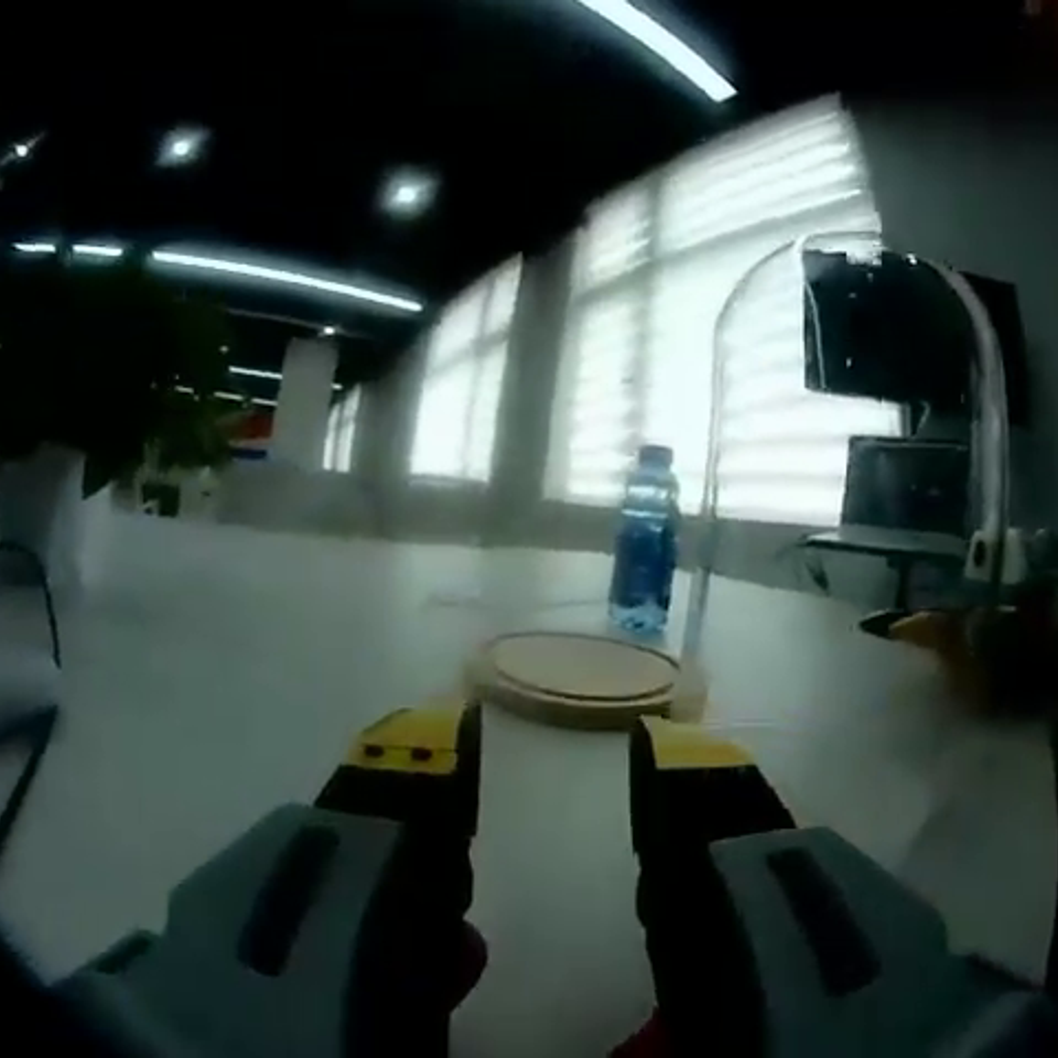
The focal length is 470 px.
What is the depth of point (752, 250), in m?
1.52
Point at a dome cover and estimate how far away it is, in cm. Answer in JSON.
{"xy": [860, 452], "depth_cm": 99.3}
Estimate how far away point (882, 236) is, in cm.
109.4
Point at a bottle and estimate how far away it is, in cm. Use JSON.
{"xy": [644, 545], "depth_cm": 50.9}
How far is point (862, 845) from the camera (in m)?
0.14
